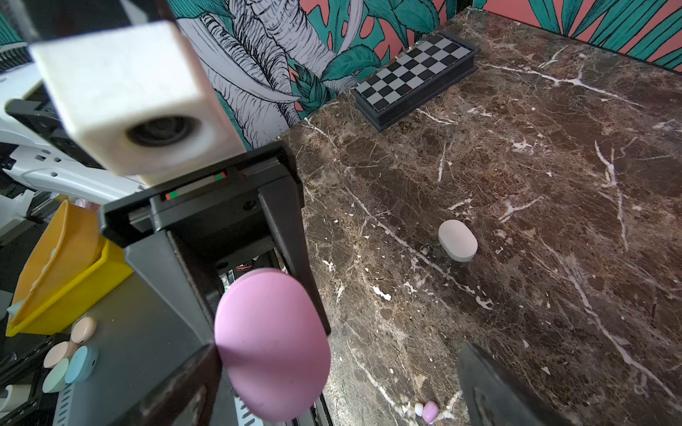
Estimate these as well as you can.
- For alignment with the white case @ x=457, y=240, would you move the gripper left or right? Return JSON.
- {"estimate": "right"}
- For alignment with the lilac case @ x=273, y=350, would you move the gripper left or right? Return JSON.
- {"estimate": "left"}
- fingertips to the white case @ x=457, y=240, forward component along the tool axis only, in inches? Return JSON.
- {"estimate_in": 9.1}
